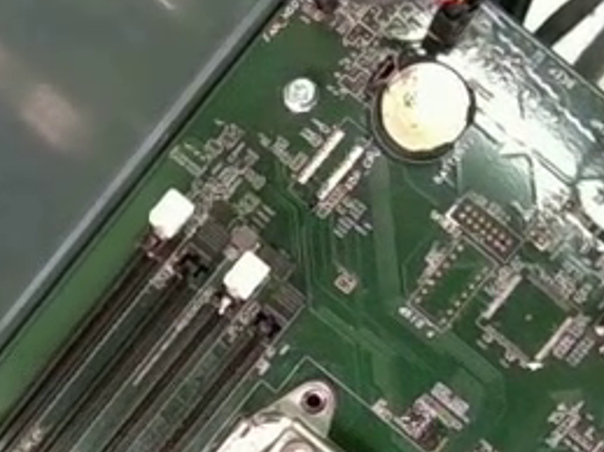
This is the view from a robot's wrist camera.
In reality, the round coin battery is 0.8 inches wide.
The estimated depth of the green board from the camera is 8.3 inches.
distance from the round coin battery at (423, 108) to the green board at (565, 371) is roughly 2.7 inches
